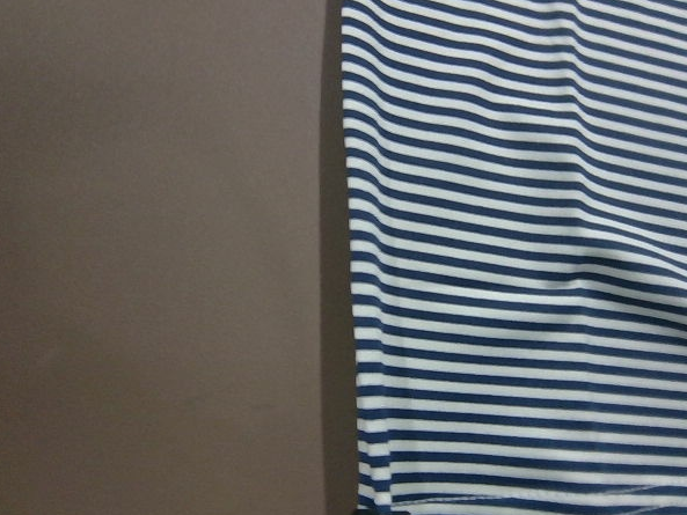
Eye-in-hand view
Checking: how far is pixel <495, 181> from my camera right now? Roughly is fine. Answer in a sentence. Seen from the camera, pixel <495, 181> lies at a depth of 194 mm.
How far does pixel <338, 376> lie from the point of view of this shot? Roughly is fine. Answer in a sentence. In this image, the depth of pixel <338, 376> is roughly 171 mm.
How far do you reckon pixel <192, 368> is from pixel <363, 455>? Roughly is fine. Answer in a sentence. In the real scene, pixel <192, 368> and pixel <363, 455> are separated by 58 mm, point to point.
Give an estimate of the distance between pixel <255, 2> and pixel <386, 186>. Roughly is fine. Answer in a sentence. The segment joining pixel <255, 2> and pixel <386, 186> has a length of 75 mm.
